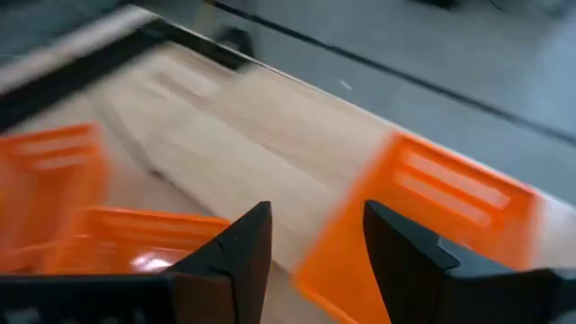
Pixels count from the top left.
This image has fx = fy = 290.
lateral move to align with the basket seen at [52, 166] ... Left 0.296 m.
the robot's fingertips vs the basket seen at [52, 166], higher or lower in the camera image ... Lower.
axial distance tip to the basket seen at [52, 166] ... 0.222 m.
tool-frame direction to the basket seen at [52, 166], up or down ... Down.
